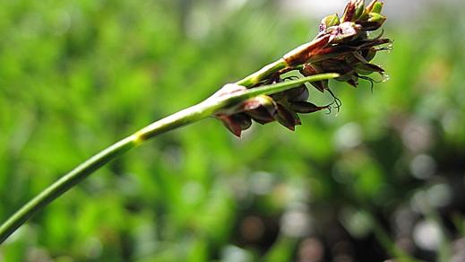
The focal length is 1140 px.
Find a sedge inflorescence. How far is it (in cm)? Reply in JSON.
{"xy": [312, 59], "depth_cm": 11.3}
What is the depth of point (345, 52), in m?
0.113
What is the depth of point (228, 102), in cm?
11.0
